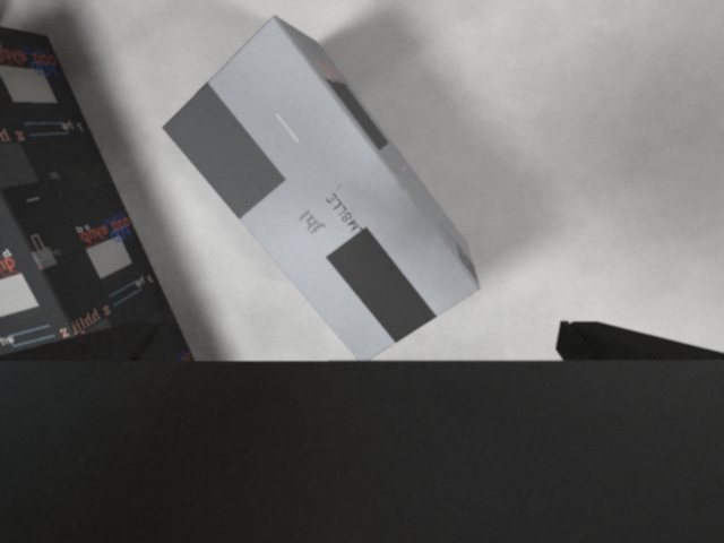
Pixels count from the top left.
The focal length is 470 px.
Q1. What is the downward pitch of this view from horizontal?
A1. ~70°

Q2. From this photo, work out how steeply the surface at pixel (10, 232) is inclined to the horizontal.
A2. ~0°

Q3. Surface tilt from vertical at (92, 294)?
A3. ~0°

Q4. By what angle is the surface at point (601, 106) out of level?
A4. ~0°

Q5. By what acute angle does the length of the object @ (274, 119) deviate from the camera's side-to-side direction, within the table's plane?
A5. ~51°

